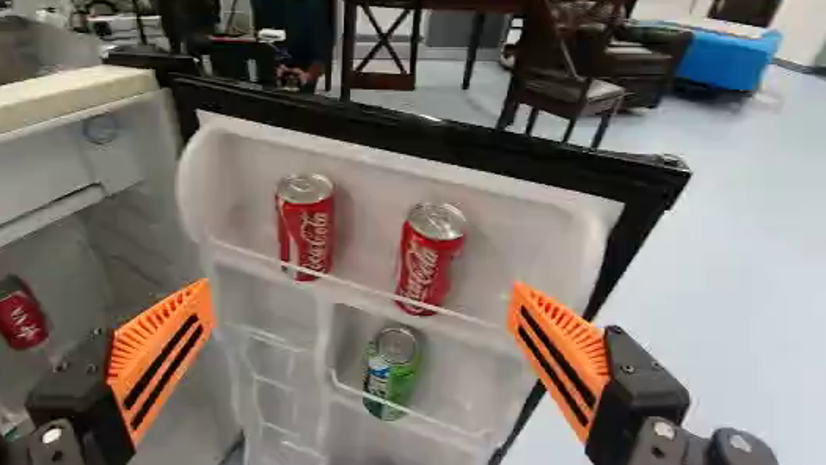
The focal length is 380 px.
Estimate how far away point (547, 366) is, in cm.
14.8
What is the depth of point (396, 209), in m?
0.356
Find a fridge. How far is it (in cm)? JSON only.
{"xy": [110, 186], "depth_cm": 47.6}
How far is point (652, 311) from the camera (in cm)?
124.5
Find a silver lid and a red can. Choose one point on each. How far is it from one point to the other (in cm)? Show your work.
Silver lid: at (435, 220), depth ≈ 32.1 cm
Red can: at (307, 201), depth ≈ 33.9 cm
Difference in the image plane ≈ 11.4 cm
Depth difference = 33.9 − 32.1 = 1.8 cm
Straight-line distance = √(difference in the image plane² + depth difference²) = √(11.4² + 1.8²) = 11.5 cm
